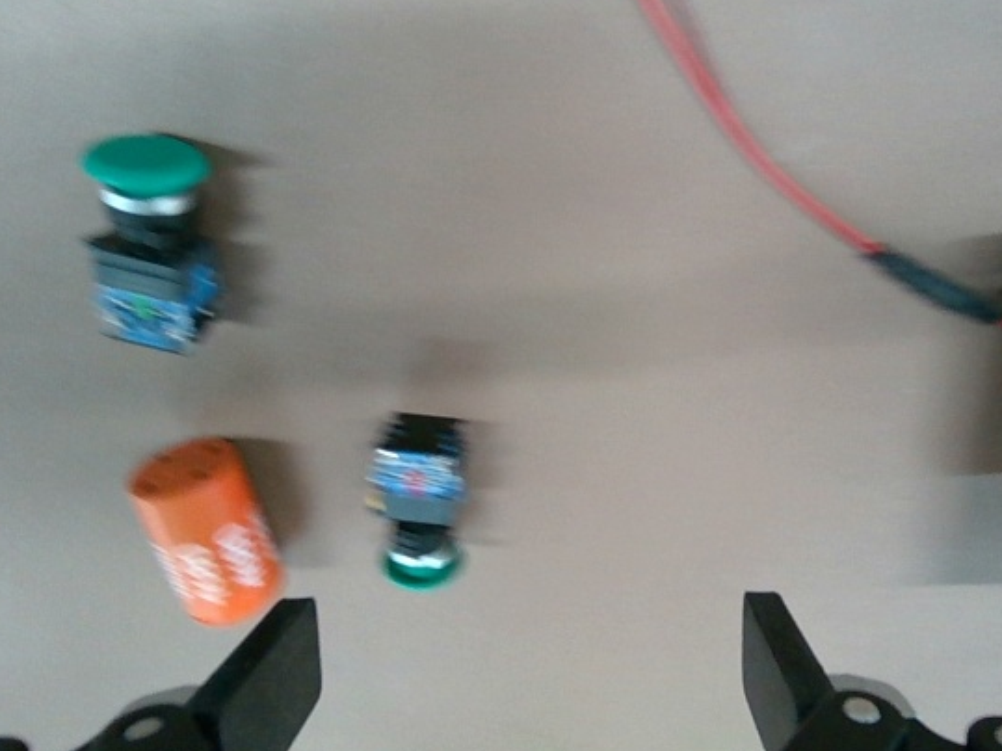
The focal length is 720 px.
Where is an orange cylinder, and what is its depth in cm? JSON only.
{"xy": [192, 493], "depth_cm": 31.2}
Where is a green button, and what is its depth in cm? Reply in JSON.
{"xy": [142, 168], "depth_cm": 25.2}
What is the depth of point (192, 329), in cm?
28.6
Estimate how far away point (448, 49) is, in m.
0.251
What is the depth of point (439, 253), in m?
0.289
